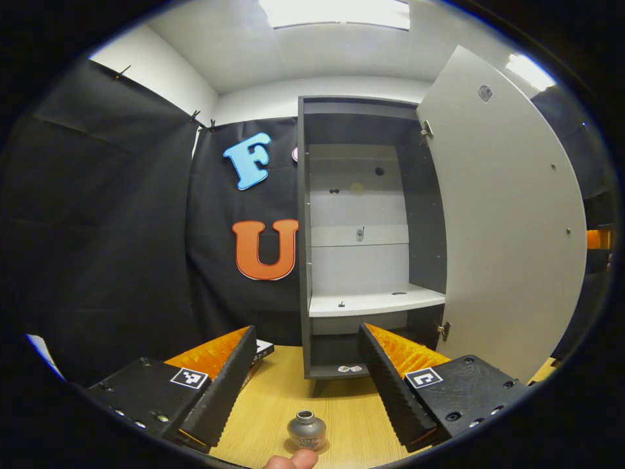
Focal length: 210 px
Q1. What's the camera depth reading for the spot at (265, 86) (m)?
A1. approximately 1.354 metres

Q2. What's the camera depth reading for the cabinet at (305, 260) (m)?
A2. approximately 0.408 metres

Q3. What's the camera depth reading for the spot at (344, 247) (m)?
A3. approximately 0.655 metres

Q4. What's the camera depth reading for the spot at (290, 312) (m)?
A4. approximately 0.787 metres

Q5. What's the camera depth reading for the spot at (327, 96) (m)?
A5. approximately 0.468 metres

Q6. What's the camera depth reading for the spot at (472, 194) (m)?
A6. approximately 0.307 metres

